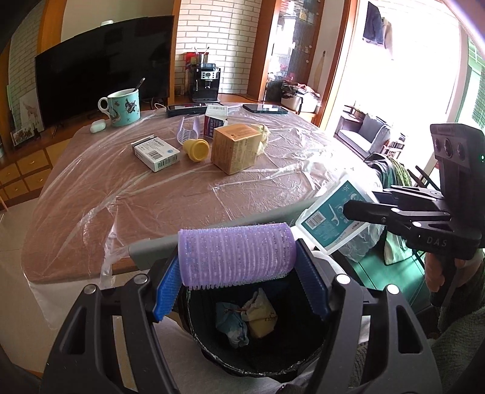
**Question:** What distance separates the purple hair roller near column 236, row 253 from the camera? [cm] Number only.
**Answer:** 9.7

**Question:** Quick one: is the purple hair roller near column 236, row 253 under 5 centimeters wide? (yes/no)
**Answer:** Yes.

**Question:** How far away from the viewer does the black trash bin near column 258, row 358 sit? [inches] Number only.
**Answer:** 10.3

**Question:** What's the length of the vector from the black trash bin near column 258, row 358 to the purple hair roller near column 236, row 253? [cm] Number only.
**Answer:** 32.8

